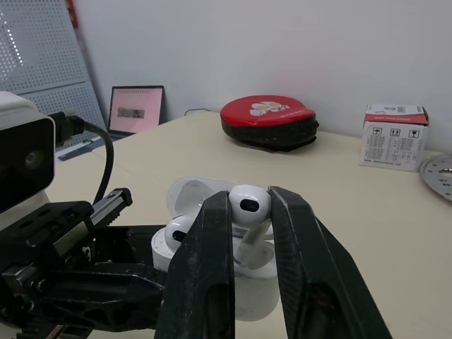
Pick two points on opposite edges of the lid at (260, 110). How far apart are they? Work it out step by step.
Real size ≈ 22.4 cm
Edges: (221, 110), (312, 110)
Size in pixels = 312 − 221 = 91 px
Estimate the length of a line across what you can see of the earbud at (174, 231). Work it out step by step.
Real size ≈ 1.3 cm
Edges: (167, 245), (184, 215)
Size in pixels = √((184 − 167)² + (245 − 215)²) = 34 px
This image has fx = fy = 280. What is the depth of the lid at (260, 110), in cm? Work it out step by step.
Depth = focal length × real size ÷ size in pixels = 280 × 22.4 ÷ 91 = 68.9 cm
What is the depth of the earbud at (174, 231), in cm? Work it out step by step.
Depth = focal length × real size ÷ size in pixels = 280 × 1.3 ÷ 34 = 10.7 cm
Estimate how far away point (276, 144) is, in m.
0.583
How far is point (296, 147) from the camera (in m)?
0.602
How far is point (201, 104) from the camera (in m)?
0.954
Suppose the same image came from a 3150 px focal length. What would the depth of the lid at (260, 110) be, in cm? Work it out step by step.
Depth = focal length × real size ÷ size in pixels = 3150 × 22.4 ÷ 91 = 775.4 cm
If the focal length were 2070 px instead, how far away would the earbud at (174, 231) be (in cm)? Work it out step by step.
Depth = focal length × real size ÷ size in pixels = 2070 × 1.3 ÷ 34 = 79.1 cm
